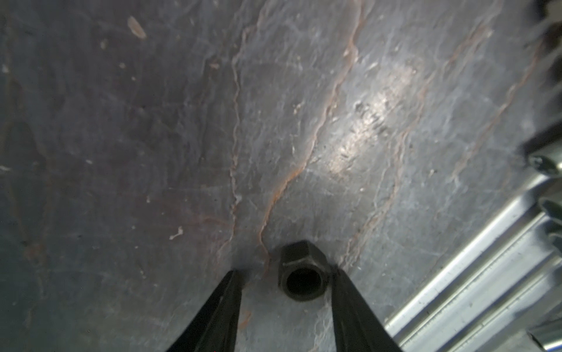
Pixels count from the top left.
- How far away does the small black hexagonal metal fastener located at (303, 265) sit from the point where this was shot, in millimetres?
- 80 mm.
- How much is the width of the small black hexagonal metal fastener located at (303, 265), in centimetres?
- 2.1 cm.
